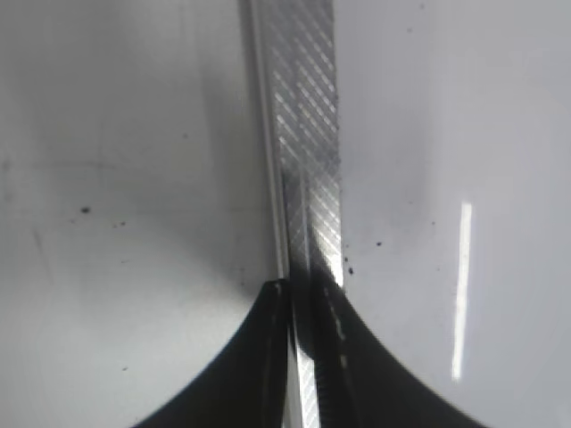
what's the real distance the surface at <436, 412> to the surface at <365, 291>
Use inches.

2.4 inches

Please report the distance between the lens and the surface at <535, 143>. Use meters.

0.127 meters

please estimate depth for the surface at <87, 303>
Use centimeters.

11.2 centimeters

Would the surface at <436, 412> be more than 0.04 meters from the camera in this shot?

Yep

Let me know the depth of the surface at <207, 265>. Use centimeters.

11.6 centimeters

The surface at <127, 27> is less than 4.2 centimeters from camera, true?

Nope

